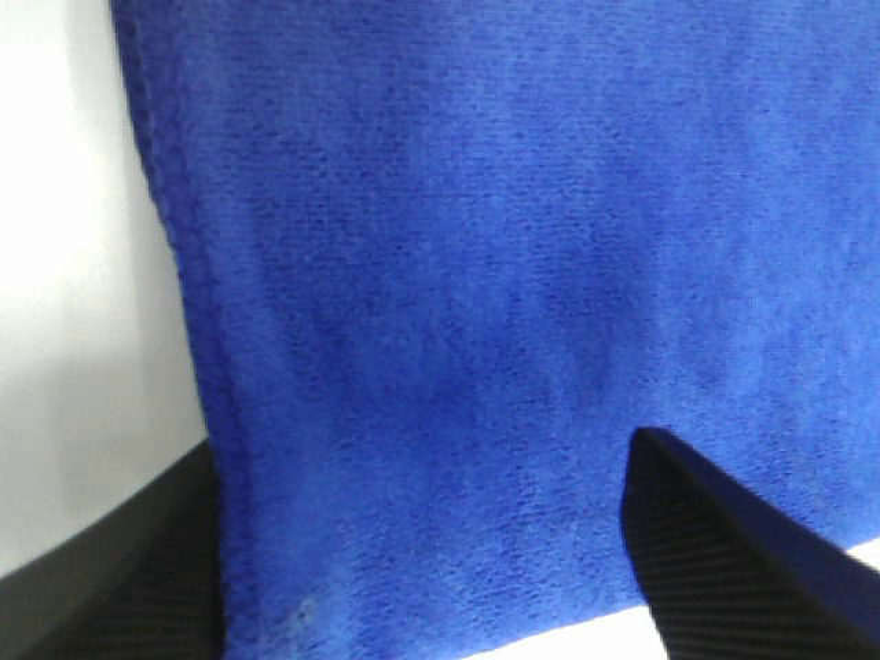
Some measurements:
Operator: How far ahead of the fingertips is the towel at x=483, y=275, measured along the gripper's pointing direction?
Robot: About 0.6 in.
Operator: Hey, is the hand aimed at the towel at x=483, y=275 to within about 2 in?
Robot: yes
